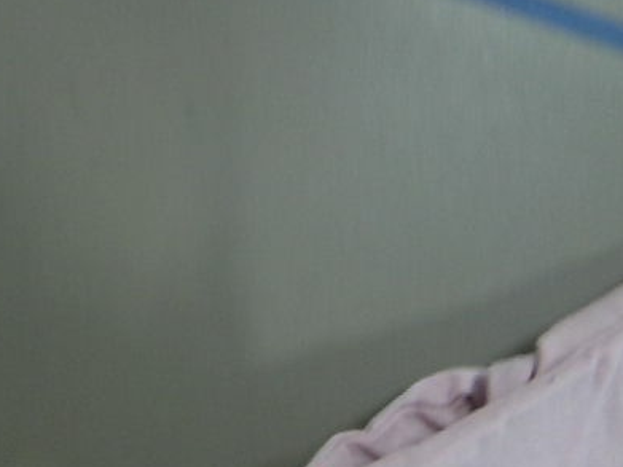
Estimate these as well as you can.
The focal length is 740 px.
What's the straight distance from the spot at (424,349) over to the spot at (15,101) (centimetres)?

Around 16.0 centimetres.

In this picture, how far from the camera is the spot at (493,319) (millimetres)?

Maybe 261 millimetres.

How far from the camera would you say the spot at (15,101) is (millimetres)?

Close to 240 millimetres.

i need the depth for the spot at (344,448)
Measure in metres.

That's 0.228 metres.

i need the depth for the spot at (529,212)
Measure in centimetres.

Its depth is about 27.6 centimetres.

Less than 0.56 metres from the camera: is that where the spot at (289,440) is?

yep

